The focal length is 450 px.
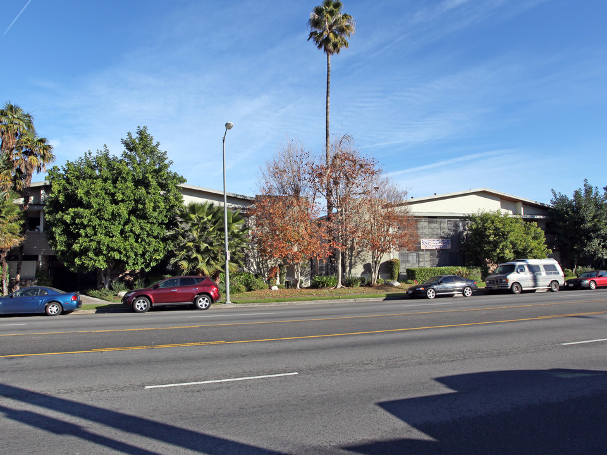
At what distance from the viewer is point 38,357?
8952 millimetres

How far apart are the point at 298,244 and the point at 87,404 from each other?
21.2 metres

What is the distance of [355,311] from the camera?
1751 cm

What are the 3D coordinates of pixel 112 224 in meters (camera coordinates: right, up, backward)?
(-10.21, 0.19, -24.17)

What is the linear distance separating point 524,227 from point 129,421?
34.5 meters

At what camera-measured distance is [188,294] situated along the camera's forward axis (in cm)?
2012

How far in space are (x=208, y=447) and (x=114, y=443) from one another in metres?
0.99

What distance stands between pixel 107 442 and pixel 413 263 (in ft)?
103

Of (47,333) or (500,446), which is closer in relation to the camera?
(500,446)

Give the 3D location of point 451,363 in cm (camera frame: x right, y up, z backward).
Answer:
(261, -240, -784)

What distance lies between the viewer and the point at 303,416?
5255 mm

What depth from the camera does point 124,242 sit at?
952 inches

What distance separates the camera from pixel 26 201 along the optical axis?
27.6 metres

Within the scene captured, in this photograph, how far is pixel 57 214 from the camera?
24423 mm

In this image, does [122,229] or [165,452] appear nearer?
[165,452]

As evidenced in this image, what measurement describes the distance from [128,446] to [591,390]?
5.97 metres

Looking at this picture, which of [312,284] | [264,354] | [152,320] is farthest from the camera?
[312,284]

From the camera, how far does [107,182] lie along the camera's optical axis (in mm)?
24690

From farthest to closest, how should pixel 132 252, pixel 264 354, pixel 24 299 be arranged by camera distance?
1. pixel 132 252
2. pixel 24 299
3. pixel 264 354

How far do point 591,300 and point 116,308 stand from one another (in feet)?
70.2

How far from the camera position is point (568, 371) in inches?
283

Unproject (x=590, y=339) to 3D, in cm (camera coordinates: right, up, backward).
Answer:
(641, -250, -987)

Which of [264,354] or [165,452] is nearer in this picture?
[165,452]
